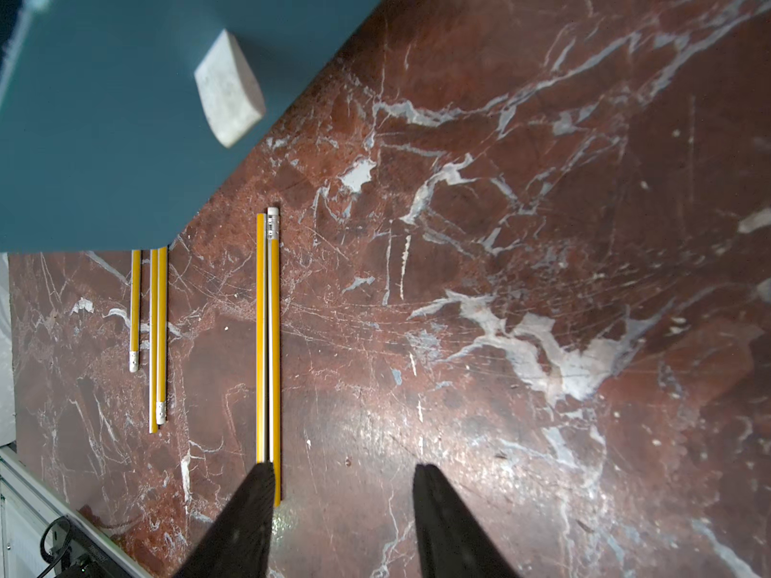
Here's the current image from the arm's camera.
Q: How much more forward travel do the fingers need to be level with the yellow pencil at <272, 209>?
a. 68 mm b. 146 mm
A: b.
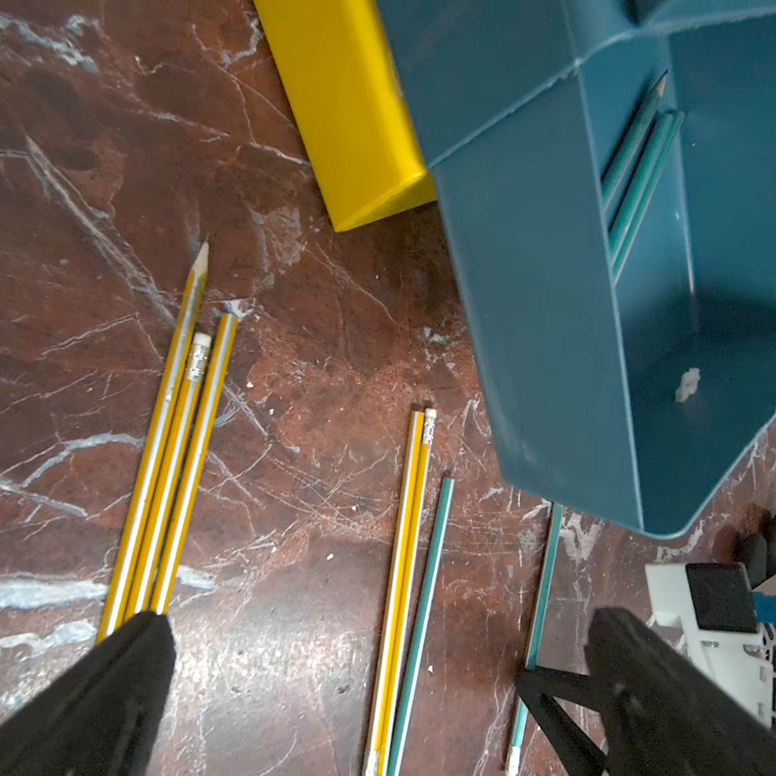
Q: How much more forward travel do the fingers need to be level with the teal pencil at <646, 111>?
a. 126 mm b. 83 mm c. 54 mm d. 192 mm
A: d.
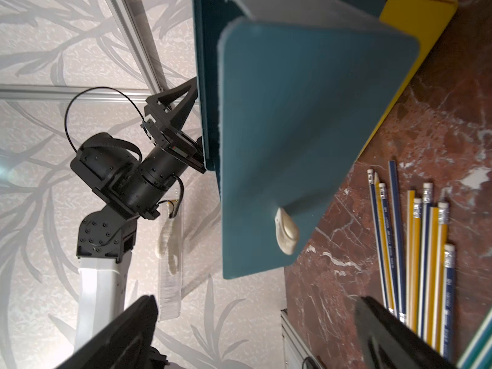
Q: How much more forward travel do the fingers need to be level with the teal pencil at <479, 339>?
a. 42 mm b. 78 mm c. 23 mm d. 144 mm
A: a.
